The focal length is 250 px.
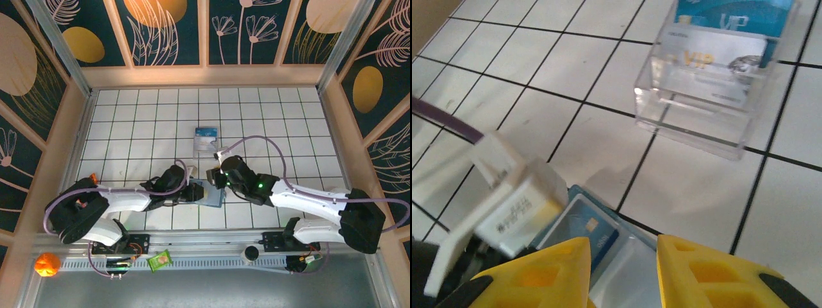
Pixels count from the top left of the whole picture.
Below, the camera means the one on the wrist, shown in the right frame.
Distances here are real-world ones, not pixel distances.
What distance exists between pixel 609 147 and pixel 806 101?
0.607 ft

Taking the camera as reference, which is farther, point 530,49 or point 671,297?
point 530,49

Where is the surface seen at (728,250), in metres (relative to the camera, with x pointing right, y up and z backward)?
(0.086, -0.073, -0.195)

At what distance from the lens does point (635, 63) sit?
0.302m

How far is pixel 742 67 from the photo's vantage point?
0.673 ft

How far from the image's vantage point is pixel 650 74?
0.251 m

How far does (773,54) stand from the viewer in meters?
0.199

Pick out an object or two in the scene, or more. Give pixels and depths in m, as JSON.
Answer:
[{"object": "blue card", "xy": [596, 233], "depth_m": 0.222}]

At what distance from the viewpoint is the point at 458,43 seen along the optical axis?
448 mm

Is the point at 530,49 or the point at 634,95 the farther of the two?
the point at 530,49

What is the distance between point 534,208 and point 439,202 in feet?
0.846

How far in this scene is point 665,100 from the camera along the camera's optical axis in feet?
0.848

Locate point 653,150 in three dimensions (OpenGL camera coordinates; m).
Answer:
(0.036, 0.006, -0.248)

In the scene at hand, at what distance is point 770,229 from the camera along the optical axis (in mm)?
191

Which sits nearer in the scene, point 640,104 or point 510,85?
point 640,104

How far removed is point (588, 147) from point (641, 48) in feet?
0.461

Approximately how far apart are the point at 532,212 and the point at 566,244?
0.048 meters

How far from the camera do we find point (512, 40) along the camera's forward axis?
0.400m
